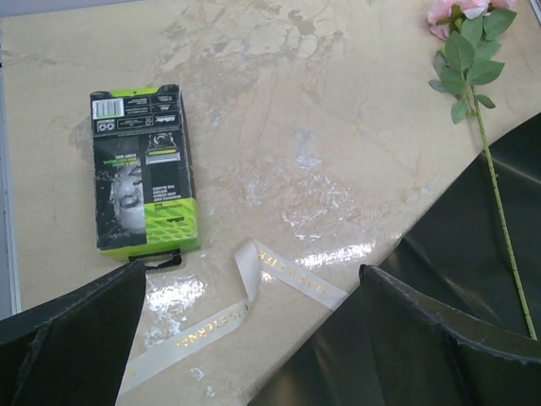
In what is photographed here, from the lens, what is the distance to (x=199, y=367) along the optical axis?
1.253 feet

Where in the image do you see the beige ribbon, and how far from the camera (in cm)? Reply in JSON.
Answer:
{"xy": [275, 273], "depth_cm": 41.6}

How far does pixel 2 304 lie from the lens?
0.385 meters

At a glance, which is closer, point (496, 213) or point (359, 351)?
point (359, 351)

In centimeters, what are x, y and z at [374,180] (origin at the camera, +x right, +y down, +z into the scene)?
(13.1, -2.8, 46.4)

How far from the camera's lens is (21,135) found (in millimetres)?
440

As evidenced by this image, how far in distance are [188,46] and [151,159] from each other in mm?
198

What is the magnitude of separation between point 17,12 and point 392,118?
20.35 inches

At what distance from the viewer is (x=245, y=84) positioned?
488mm

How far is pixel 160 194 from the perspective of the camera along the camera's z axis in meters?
0.379

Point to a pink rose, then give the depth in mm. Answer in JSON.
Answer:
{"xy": [473, 1], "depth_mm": 487}

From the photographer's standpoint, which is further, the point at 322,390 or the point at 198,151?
the point at 198,151

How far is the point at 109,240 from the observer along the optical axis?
359 mm

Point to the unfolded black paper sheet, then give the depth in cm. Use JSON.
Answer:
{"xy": [492, 254], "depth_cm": 44.5}

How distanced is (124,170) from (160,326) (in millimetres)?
169

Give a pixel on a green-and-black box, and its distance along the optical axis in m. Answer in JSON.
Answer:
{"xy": [143, 169], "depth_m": 0.385}

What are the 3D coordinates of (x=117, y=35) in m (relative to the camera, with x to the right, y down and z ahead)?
(-0.205, -0.225, 0.494)

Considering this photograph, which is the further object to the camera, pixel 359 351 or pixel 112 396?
pixel 359 351

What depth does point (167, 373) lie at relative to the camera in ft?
1.238

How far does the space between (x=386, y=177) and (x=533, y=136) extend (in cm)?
19.8

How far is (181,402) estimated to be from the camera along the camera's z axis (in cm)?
37.1
